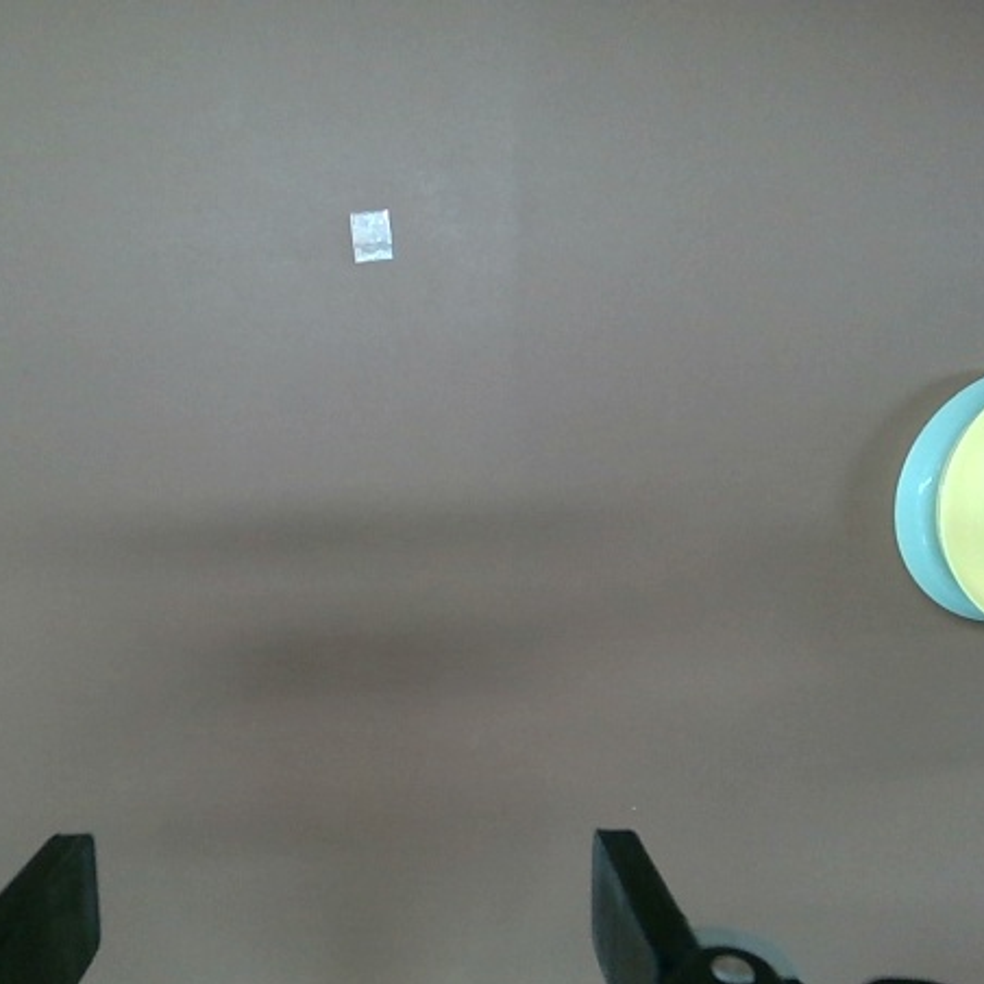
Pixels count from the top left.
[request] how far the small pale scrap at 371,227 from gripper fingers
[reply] The small pale scrap at 371,227 is 437 mm away.
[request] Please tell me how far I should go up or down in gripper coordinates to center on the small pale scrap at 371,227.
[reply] It's 218 mm up in the gripper's frame.
